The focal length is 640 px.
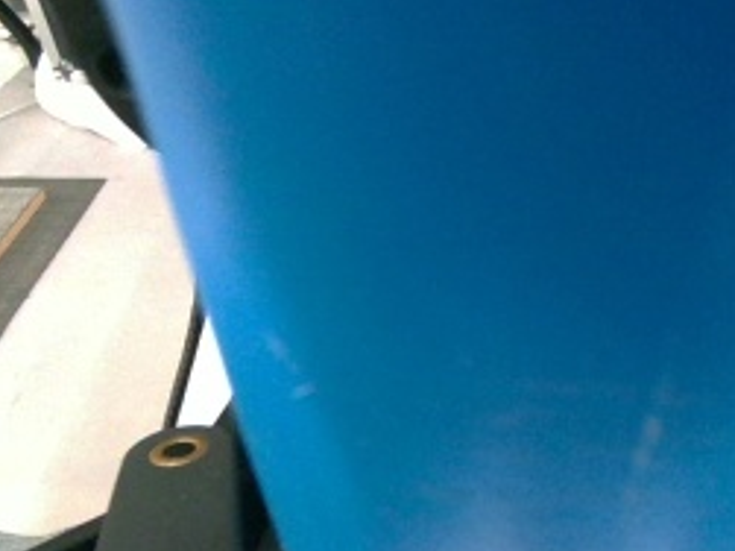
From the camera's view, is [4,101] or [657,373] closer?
[657,373]

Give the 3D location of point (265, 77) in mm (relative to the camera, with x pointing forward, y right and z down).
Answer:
(38, -6, -11)

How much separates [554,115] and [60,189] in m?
1.796

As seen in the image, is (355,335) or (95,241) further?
(95,241)

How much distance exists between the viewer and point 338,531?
2.61 inches

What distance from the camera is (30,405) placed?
3.717ft

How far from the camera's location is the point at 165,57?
4.0cm

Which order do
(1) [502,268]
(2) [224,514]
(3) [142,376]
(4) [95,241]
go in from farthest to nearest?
1. (4) [95,241]
2. (3) [142,376]
3. (2) [224,514]
4. (1) [502,268]

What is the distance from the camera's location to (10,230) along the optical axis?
4.953 ft

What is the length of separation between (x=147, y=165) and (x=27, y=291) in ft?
1.601

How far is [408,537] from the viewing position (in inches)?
2.46

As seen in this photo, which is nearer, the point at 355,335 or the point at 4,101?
the point at 355,335

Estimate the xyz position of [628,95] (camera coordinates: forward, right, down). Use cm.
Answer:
(3.5, 1.5, -1.0)

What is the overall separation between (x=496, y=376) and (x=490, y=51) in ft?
0.079

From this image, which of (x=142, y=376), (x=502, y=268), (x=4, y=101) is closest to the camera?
(x=502, y=268)

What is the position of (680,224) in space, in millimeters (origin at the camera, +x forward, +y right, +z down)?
(38, 20, -3)

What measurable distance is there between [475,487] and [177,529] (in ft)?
0.108

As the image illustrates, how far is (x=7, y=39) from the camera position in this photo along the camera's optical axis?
2.402 m

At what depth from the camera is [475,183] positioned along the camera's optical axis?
0.128 feet

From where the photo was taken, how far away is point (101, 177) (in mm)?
1689

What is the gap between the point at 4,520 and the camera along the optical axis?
969 mm

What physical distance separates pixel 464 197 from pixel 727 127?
0.016 m
